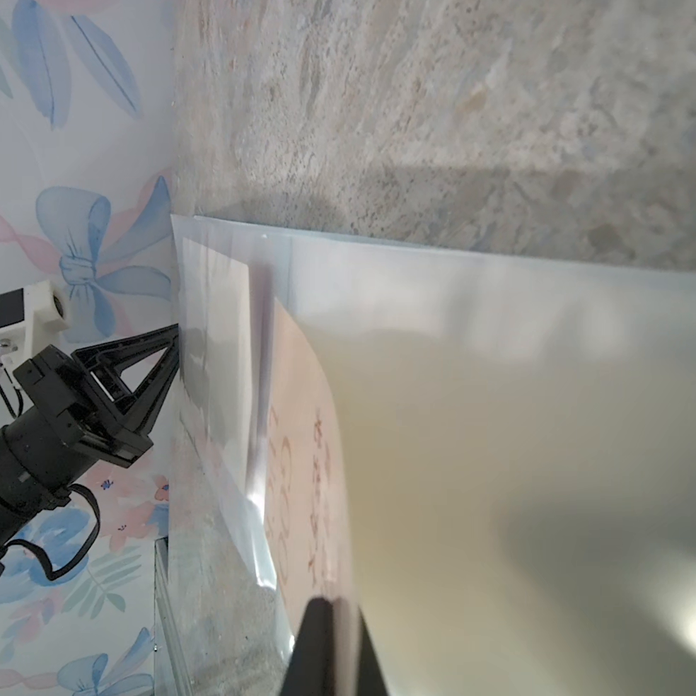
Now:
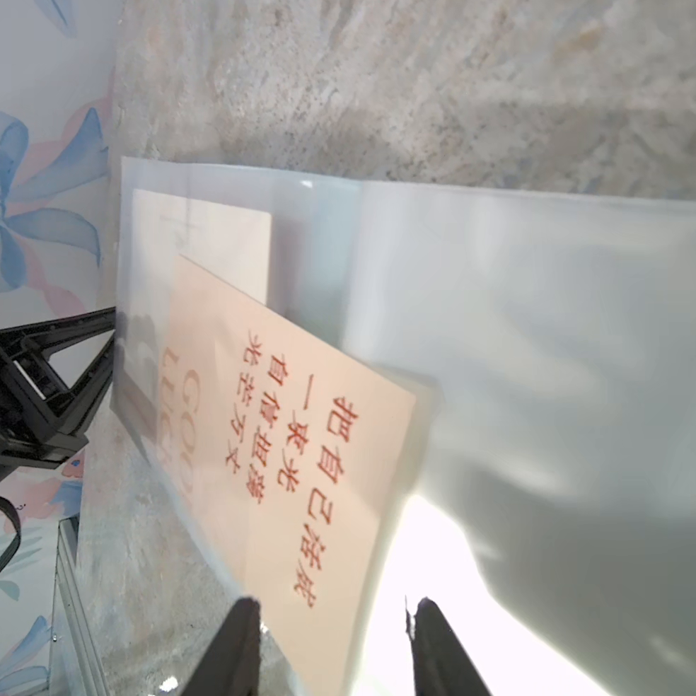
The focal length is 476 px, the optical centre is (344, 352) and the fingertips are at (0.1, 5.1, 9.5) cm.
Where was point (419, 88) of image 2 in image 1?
[367, 149]
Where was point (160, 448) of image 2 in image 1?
[213, 468]
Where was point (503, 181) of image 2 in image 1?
[429, 229]
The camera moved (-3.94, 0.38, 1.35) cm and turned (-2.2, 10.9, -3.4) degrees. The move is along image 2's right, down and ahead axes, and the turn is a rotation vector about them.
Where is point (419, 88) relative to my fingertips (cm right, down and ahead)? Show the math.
In image 1: (367, 149)
Lens distortion: small
With the camera's turn undone = (367, 149) rotated by (2.2, -10.9, 3.4) degrees = (289, 125)
Shift in x = 289 − 419 = -130 px
Pixels from centre = 289 − 344 = -55 px
Depth = (focal length × move right − pixels from centre × move ahead) ÷ shift = (476 × (-3.94) − (-55) × 1.35) ÷ (-130) = (-1875.44 − (-74.25)) ÷ (-130) = -1801.19 ÷ (-130) = 13.9 cm
Right of the camera ≈ 2.2 cm
Down from the camera ≈ -7.2 cm
From the fingertips = (right, down, depth) − fingertips = (2.2, -7.2, 13.9) − (0.1, 5.1, 9.5) = (2.1, -12.3, 4.4) cm
Between the fingers? no
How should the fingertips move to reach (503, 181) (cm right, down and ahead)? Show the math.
In image 1: (429, 229)
Lens distortion: small
With the camera's turn undone = (429, 229) rotated by (2.2, -10.9, 3.4) degrees = (346, 214)
Shift in x = 346 − 503 = -157 px
Pixels from centre = 346 − 344 = 2 px
Depth = (focal length × move right − pixels from centre × move ahead) ÷ shift = (476 × (-3.94) − 2 × 1.35) ÷ (-157) = (-1875.44 − 2.7) ÷ (-157) = -1878.14 ÷ (-157) = 12.0 cm
Right of the camera ≈ 4.0 cm
Down from the camera ≈ -4.0 cm
From the fingertips = (right, down, depth) − fingertips = (4.0, -4.0, 12.0) − (0.1, 5.1, 9.5) = (3.9, -9.1, 2.5) cm
Between the fingers? no
